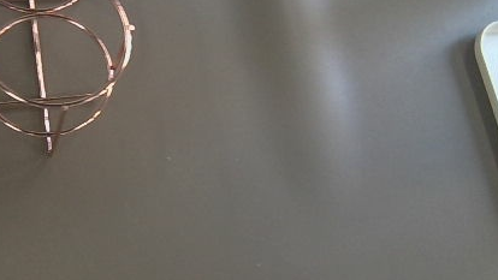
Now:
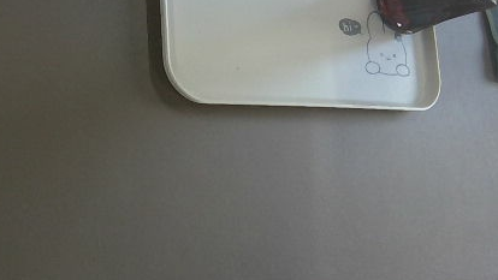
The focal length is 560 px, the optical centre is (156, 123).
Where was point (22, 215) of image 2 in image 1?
out of view
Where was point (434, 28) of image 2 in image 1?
out of view
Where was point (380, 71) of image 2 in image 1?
out of view
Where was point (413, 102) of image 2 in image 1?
out of view
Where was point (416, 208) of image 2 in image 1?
out of view
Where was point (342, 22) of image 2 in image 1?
out of view
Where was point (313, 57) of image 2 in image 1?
out of view
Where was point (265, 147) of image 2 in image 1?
out of view
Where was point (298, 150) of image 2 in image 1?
out of view
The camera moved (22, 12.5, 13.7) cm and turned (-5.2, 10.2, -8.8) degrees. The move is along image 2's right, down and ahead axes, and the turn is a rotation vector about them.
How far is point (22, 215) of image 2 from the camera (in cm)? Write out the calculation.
In image 1: out of view, so can't triangulate
Depth: about 36.4 cm
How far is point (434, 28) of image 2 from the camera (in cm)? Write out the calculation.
In image 1: out of view, so can't triangulate
Depth: about 56.7 cm
